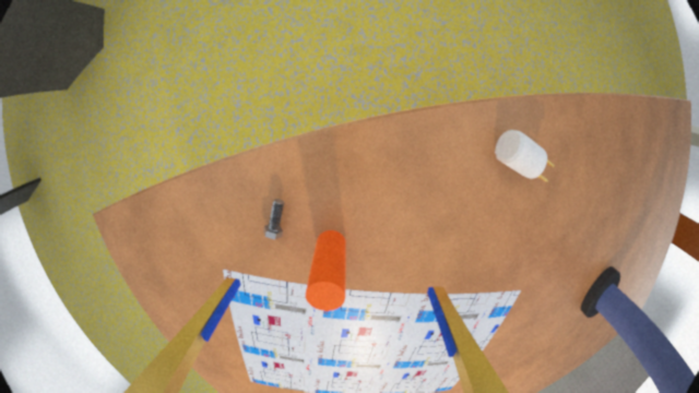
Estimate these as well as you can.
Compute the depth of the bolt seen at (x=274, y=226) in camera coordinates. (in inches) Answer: Around 6.4in
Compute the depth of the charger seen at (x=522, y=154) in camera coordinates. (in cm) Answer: Around 12.6cm
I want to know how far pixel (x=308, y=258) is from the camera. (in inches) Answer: Around 7.1in
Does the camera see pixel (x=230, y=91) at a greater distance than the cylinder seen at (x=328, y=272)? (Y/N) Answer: Y
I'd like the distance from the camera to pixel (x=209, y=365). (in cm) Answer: Around 24.4cm
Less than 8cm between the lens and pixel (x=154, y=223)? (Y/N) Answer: N
